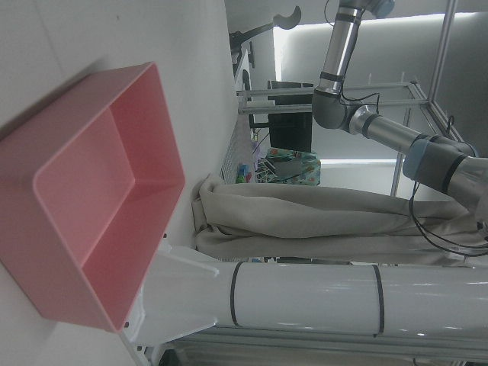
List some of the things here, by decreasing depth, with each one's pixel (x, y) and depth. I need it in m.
1. beige cloth: [252, 219]; 1.004 m
2. pink plastic box: [91, 185]; 0.547 m

